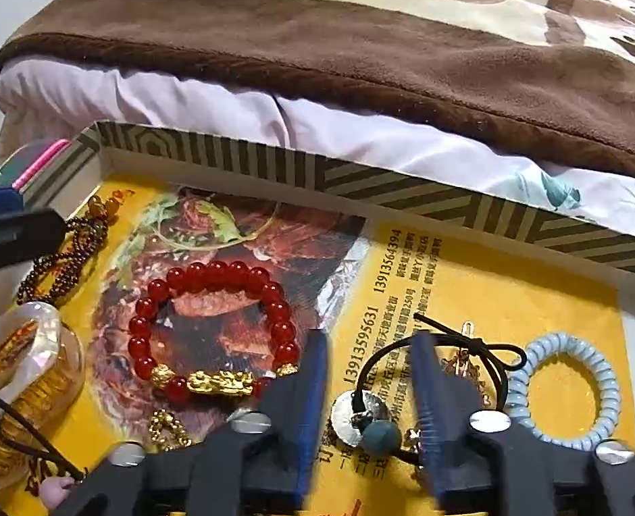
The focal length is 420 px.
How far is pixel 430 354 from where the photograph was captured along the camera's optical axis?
10.1 cm

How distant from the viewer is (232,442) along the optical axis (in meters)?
0.074

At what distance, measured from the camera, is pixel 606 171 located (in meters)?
0.300

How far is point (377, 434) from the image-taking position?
124 millimetres

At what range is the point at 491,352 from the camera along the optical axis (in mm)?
141

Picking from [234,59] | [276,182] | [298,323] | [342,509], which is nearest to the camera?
[342,509]

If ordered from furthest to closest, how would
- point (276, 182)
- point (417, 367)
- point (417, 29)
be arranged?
point (417, 29)
point (276, 182)
point (417, 367)

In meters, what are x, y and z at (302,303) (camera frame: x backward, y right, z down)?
(-0.174, -0.006, 0.019)

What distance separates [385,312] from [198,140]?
5.01 inches

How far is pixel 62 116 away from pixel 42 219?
1.251 feet

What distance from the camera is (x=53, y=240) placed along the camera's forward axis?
5.61 inches

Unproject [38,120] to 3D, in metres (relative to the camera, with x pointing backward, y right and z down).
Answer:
(-0.446, -0.382, -0.176)

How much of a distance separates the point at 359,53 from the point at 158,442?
0.397 m

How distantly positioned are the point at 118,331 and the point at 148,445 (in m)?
0.054

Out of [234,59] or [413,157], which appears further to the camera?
[234,59]

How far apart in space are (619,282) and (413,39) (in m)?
0.397

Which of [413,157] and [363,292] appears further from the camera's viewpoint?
[413,157]

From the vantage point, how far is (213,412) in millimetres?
146

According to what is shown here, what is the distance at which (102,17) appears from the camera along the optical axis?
0.449 meters

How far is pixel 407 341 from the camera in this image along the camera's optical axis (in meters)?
0.156

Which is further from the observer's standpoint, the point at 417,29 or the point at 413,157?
the point at 417,29

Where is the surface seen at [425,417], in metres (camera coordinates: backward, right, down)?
(-0.083, 0.023, 0.035)

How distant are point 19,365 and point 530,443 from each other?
0.524ft
